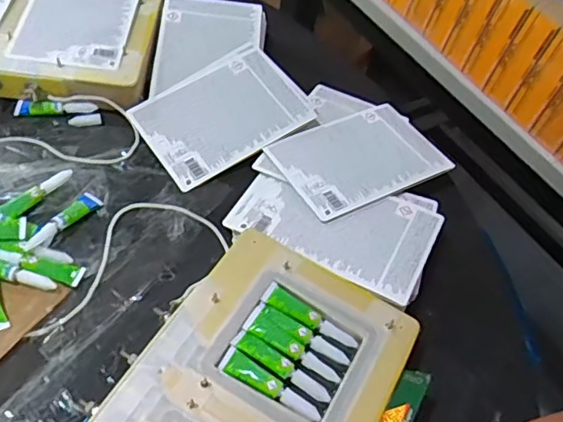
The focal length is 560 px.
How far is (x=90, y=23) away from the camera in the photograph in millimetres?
609

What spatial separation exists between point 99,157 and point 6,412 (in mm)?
250

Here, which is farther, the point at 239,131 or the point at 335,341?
the point at 239,131

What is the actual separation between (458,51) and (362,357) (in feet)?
1.428

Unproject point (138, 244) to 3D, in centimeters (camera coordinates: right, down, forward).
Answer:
(-12.8, 3.0, 49.8)

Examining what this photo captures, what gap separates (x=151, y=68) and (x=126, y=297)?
0.889 feet

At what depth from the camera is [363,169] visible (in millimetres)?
555

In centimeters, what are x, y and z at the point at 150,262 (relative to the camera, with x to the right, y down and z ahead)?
(-11.5, 4.5, 48.9)

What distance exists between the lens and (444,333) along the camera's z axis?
19.23 inches

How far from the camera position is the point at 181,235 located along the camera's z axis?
508mm

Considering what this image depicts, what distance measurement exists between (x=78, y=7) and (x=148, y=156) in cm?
20.5

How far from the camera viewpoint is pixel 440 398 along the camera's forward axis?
0.461 m

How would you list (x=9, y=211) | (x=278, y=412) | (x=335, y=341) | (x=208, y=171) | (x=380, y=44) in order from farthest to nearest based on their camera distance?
(x=380, y=44)
(x=208, y=171)
(x=9, y=211)
(x=335, y=341)
(x=278, y=412)

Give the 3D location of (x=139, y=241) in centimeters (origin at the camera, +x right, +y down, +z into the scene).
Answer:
(-12.8, 2.8, 50.0)

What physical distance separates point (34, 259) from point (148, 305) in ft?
0.332

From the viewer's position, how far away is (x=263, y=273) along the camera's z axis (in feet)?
1.498

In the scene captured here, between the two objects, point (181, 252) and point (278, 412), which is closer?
point (278, 412)

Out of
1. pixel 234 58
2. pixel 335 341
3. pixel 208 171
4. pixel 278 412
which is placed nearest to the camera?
pixel 278 412

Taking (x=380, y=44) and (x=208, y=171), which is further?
(x=380, y=44)

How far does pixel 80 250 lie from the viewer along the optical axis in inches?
19.14

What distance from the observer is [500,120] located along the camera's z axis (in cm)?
65.1

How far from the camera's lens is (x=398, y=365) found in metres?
0.427
